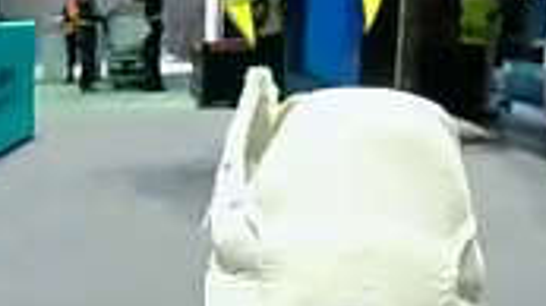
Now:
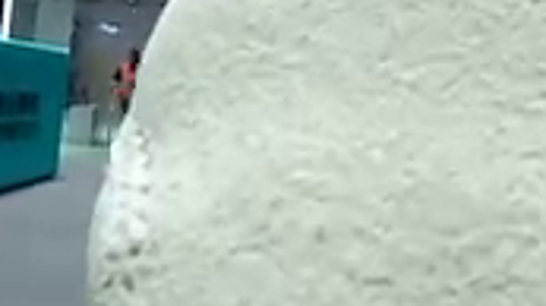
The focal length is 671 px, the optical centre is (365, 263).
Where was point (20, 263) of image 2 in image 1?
[43, 225]
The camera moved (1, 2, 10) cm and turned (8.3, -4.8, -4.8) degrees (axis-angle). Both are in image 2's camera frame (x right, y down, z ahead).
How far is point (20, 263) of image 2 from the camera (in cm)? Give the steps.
Same point in image 1: (43, 225)
Lens distortion: too large to triangulate
Depth ≈ 34.9 cm
